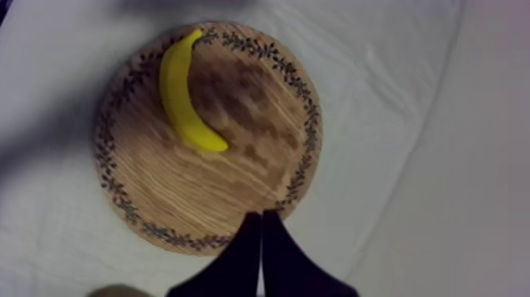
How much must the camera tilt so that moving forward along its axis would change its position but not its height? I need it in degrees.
61
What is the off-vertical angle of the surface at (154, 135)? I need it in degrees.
86
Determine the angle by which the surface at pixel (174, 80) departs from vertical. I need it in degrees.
80
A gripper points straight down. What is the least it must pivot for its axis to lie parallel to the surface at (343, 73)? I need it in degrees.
90
